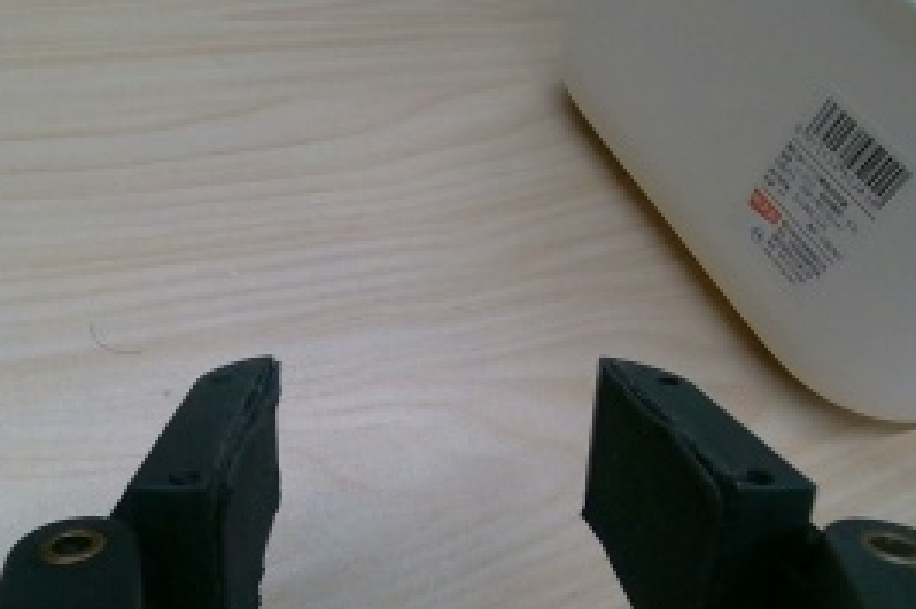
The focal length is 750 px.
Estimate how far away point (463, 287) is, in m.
0.196
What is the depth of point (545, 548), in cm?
15.6
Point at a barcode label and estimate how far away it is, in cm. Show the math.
Location: (835, 129)
Edge pixels: (816, 113), (894, 191)
Apparent size = √((894 - 816)² + (191 - 113)²) = 110 px
Real size ≈ 2.3 cm
Distance = focal length · real size / apparent size = 750 · 2.3 / 110 = 15.7 cm
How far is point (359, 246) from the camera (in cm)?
19.9
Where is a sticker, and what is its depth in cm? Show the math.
Location: (835, 180)
Edge pixels: (769, 256), (870, 135)
Apparent size = √((870 - 769)² + (256 - 135)²) = 158 px
Real size ≈ 3.3 cm
Distance = focal length · real size / apparent size = 750 · 3.3 / 158 = 15.7 cm
